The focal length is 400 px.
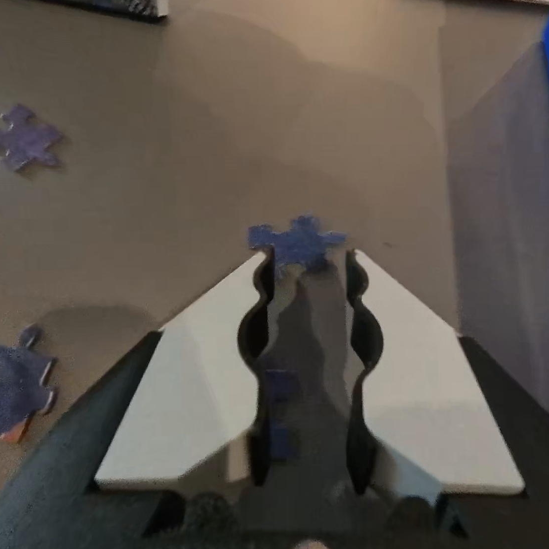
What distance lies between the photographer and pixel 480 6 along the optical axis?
0.22 metres

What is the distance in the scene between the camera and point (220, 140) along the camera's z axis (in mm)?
198

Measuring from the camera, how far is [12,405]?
0.16 m

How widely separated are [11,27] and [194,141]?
128 mm

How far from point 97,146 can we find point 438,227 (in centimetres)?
16.3

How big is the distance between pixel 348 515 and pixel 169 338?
0.09 meters

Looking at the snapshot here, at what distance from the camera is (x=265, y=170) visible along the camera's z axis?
19.0 centimetres

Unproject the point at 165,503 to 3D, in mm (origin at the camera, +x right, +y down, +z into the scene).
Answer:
(-16, 35, 62)

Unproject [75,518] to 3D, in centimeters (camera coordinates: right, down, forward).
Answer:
(-2.8, 3.6, 6.0)

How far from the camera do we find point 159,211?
0.18m

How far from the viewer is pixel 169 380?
8.3 cm

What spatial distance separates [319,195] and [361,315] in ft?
0.30

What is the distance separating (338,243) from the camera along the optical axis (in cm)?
17.3

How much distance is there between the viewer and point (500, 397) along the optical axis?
7.3 cm

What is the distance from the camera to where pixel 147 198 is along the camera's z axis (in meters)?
0.19

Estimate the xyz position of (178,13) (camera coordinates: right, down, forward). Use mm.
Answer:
(-50, -143, 233)
